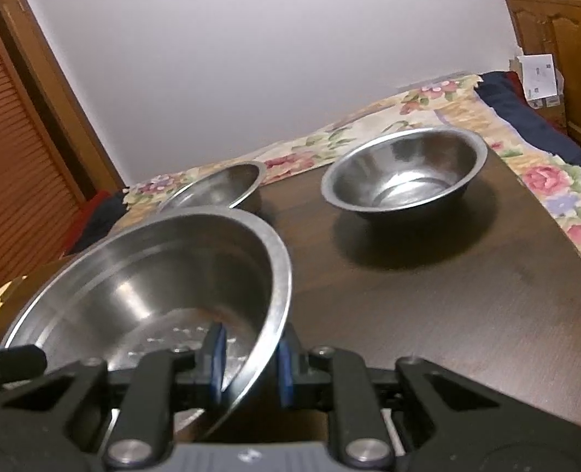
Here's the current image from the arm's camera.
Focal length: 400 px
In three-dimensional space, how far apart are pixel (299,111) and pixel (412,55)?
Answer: 0.68 metres
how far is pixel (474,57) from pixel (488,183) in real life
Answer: 1.94 metres
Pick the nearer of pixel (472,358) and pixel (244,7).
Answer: Pixel (472,358)
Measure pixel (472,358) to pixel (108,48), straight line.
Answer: 2.34 metres
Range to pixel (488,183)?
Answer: 0.28 metres
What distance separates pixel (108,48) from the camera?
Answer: 1.92 metres
